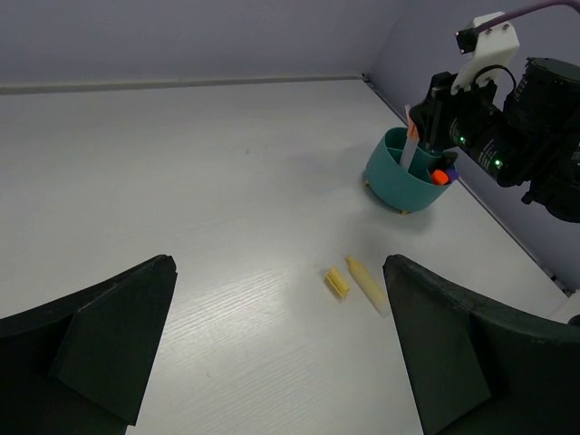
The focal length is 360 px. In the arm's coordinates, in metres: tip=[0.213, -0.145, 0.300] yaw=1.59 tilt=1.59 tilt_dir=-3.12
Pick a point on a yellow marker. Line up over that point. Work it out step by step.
Yellow marker: pixel (373, 292)
Going straight down, the gripper lands at: (198, 411)
Gap right in the picture ≈ 0.227 m
Gap up in the picture ≈ 0.173 m
Picture right, in the arm's axes = (cos(yaw), sin(yaw)) = (cos(1.59), sin(1.59)) = (-0.019, 1.000)
Picture up, in the arm's axes = (-sin(yaw), cos(yaw)) = (-1.000, -0.019)
Move = gap right × picture right + gap up × picture up = 0.227 × (-0.019, 1.000) + 0.173 × (-1.000, -0.019) = (-0.177, 0.224) m
New position = tip + move = (0.213, -0.145) + (-0.177, 0.224) = (0.036, 0.079) m
Distance to move = √((-0.177)² + 0.224²) = 0.285 m
Lined up to begin with (within 0.02 m)? 0.285 ≥ 0.02, so no
